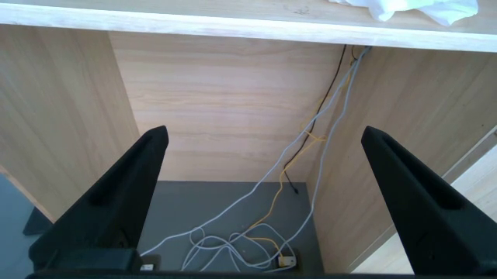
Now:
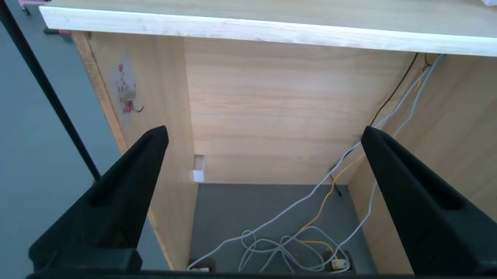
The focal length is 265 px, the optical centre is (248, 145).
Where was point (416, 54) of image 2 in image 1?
[344, 48]
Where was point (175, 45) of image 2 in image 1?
[89, 39]
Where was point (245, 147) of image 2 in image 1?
[194, 144]
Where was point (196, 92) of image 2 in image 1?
[133, 88]
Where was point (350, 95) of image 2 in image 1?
[288, 91]
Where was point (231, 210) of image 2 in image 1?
[183, 206]
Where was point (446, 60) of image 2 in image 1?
[369, 54]
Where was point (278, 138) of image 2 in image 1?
[225, 134]
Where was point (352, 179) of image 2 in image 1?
[308, 176]
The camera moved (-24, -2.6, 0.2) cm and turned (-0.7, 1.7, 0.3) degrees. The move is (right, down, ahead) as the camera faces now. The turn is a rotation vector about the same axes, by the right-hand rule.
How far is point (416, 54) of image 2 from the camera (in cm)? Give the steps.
In image 1: (344, 48)
Lens distortion: small
Without the rotation = (344, 48) rotated by (0.7, -1.7, -0.3) degrees = (335, 45)
Disparity in x = 335 − 416 = -81 px
Pixels from centre = 335 − 248 = 87 px
Depth = (focal length × move right − pixels from centre × move ahead) / disparity = (265 × (-24) − 87 × 0.2) / (-81) = (-6360 − 17.4) / (-81) = -6377.4 / (-81) = 78.7 cm
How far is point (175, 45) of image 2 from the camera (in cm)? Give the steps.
In image 1: (89, 39)
Lens distortion: small
Without the rotation = (89, 39) rotated by (0.7, -1.7, -0.3) degrees = (77, 34)
Disparity in x = 77 − 175 = -98 px
Pixels from centre = 77 − 248 = -171 px
Depth = (focal length × move right − pixels from centre × move ahead) / disparity = (265 × (-24) − (-171) × 0.2) / (-98) = (-6360 − (-34.2)) / (-98) = -6325.8 / (-98) = 64.5 cm
